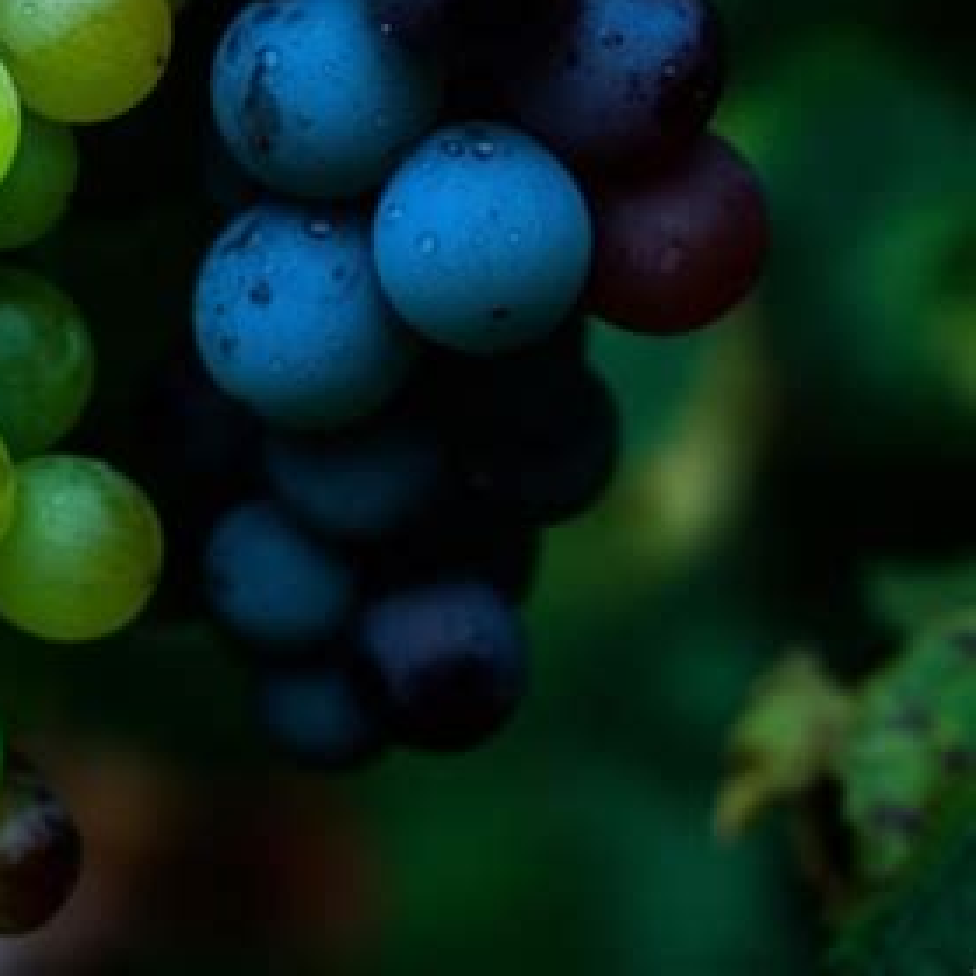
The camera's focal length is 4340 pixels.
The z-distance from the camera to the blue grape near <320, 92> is 35cm.
